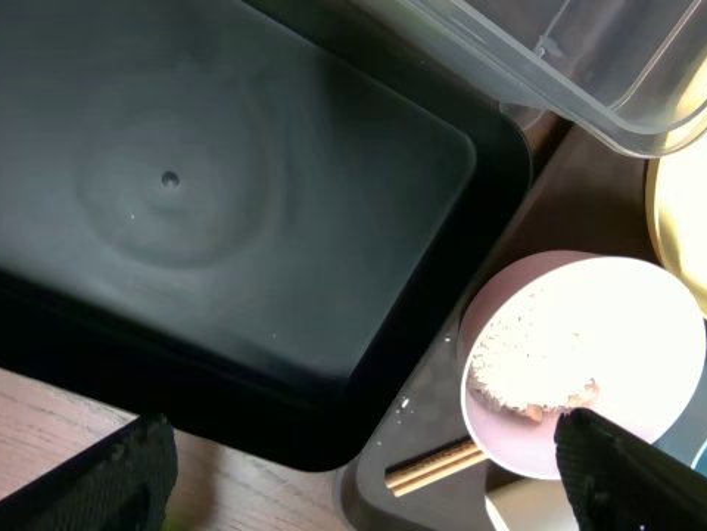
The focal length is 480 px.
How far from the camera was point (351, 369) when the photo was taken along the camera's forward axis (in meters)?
0.26

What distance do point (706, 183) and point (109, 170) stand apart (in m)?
0.29

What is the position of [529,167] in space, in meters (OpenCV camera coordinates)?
(0.072, -0.040, 0.194)

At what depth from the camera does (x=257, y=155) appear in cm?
22.1

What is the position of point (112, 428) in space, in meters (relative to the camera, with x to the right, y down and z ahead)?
(-0.132, 0.090, 0.264)

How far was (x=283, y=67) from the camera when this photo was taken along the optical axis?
209mm

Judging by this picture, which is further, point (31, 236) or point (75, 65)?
point (31, 236)

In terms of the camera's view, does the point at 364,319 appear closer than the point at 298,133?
No

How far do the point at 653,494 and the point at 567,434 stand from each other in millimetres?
27

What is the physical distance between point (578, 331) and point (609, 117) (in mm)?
158

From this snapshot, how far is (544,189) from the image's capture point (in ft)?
0.78

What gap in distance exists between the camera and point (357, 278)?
9.65 inches

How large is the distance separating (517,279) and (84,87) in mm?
208

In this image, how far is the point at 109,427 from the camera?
263 mm

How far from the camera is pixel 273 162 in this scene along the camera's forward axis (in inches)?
8.77

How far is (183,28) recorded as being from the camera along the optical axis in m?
0.20

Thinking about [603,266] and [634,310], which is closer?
[603,266]
